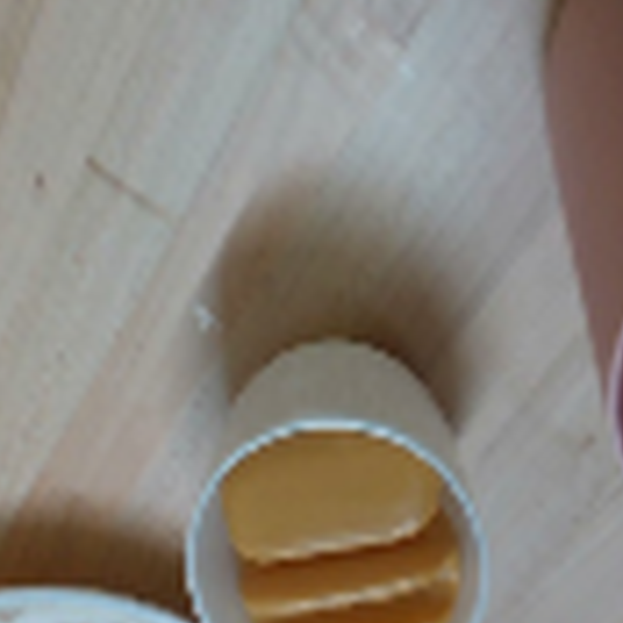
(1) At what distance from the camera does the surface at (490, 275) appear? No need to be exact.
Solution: Around 31 cm.
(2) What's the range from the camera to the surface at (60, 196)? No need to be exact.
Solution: Around 30 cm.
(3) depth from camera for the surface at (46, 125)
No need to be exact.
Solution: Around 29 cm.
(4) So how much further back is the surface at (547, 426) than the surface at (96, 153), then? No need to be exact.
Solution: Around 5 cm.
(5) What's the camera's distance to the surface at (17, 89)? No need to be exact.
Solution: Around 28 cm.
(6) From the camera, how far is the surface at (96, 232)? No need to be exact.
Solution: Around 31 cm.
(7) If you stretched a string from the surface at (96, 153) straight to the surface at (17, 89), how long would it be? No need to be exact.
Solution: Around 3 cm.
